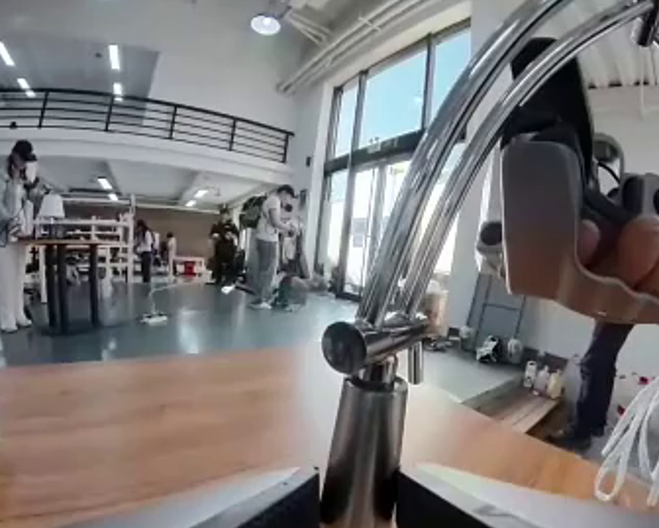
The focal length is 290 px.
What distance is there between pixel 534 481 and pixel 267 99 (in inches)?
302.48

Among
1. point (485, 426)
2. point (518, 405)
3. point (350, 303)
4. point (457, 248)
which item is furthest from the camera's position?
point (350, 303)

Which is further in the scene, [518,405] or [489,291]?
[489,291]

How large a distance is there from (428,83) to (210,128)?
14.196ft

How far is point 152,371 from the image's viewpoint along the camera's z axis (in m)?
0.593

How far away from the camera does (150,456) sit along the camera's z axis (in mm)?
322

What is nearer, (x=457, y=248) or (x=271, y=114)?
(x=457, y=248)

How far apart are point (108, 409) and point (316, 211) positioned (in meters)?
5.963

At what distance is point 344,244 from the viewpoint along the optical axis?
5675 millimetres

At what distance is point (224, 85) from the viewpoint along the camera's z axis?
19.755 feet

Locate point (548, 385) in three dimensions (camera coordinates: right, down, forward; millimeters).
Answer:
(1716, 892, 1822)

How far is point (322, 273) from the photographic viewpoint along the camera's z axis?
6173 millimetres

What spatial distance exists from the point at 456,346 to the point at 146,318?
3.206 m

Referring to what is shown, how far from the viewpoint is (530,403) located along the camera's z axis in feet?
5.633

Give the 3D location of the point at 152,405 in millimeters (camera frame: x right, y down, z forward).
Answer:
(-326, 240, 453)

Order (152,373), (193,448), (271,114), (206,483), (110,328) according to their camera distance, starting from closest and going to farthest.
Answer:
1. (206,483)
2. (193,448)
3. (152,373)
4. (110,328)
5. (271,114)

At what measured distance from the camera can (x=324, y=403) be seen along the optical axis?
1.755 feet

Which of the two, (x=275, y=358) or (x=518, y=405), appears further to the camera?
(x=518, y=405)

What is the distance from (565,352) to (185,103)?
24.339 feet

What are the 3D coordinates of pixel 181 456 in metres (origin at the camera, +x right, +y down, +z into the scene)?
(-0.214, 0.257, 0.336)

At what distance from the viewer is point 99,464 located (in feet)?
0.923

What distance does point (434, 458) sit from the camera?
1.217 feet

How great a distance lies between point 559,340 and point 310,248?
488.7cm
